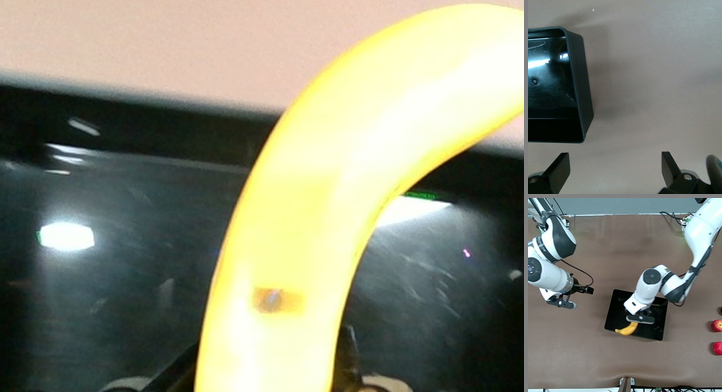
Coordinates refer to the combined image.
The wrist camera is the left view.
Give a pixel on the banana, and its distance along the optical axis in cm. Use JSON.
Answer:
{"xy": [329, 197], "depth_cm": 11.3}

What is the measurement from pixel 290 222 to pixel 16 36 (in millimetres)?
244

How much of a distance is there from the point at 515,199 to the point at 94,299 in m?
0.235

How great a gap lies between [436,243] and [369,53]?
19.4cm

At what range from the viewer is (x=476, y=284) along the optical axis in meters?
0.288

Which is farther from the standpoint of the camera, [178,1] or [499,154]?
[178,1]

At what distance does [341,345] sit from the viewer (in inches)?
5.84

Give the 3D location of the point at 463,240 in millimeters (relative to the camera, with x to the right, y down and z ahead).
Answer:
(114, 25, 290)

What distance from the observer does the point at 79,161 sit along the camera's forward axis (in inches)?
11.35

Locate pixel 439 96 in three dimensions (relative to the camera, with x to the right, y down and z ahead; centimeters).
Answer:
(3.9, -2.2, 11.2)

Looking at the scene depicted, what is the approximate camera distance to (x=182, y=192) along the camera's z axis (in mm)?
288

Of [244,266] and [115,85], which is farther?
[115,85]

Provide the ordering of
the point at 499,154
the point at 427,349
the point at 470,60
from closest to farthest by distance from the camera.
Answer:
the point at 470,60
the point at 499,154
the point at 427,349

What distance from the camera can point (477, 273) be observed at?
28.9cm

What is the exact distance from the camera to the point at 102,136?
0.857 ft

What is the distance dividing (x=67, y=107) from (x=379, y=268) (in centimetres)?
17.7

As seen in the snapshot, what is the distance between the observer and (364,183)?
113 mm

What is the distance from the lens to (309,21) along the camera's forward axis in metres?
0.298
